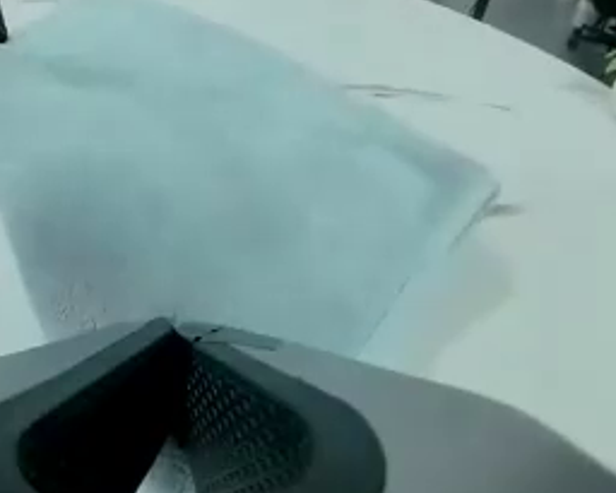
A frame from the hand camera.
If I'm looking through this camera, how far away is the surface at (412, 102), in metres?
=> The camera is 0.256 metres from the surface at (412, 102).
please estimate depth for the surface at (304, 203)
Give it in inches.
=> It's 6.8 inches away.
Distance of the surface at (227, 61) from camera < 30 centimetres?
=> yep
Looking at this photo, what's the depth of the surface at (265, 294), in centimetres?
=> Maybe 14.4 centimetres.
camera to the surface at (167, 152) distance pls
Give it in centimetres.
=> Somewhere near 16.9 centimetres.
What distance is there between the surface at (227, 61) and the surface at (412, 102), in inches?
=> Roughly 5.4 inches in a straight line.
